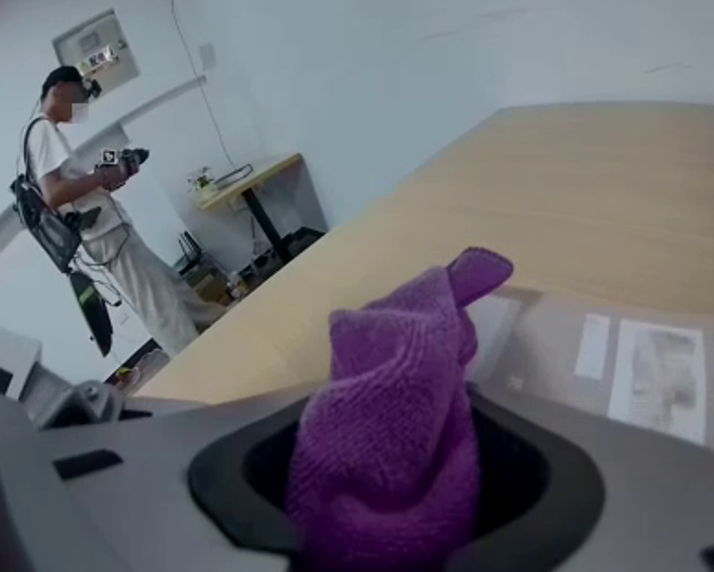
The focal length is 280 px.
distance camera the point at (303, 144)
1.386 metres.
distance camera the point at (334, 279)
0.294 metres.
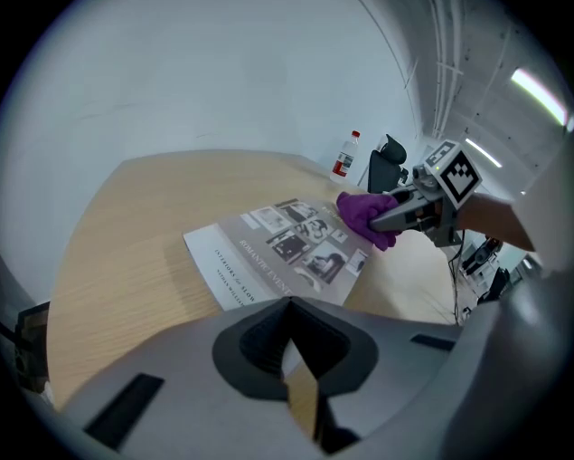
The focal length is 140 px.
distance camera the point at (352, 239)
0.205 metres.
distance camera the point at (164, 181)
0.265 metres.
